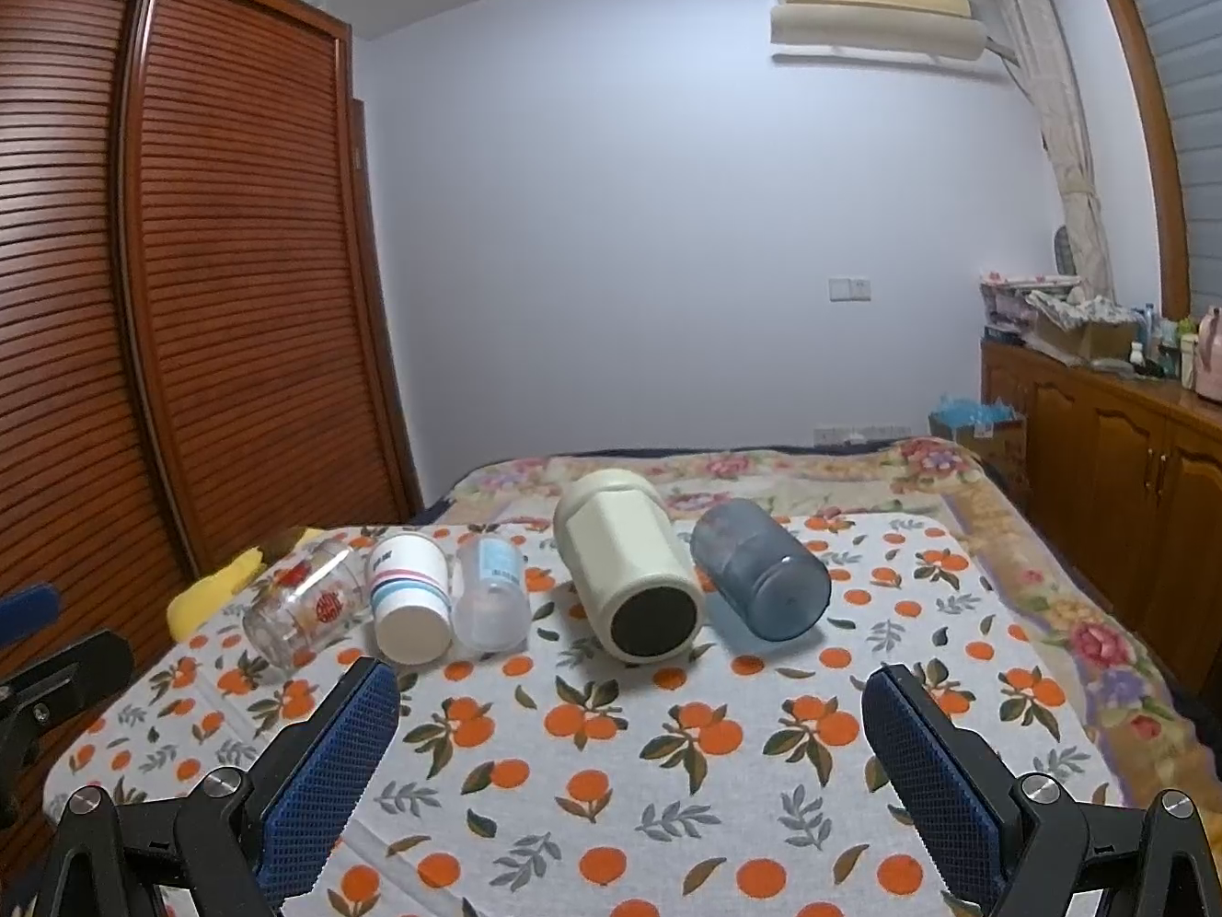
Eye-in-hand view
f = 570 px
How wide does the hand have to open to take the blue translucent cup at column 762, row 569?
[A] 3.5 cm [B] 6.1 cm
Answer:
B
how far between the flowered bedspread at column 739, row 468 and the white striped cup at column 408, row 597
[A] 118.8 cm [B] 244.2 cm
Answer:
A
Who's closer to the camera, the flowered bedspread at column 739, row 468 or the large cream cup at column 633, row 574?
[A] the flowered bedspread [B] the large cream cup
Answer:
B
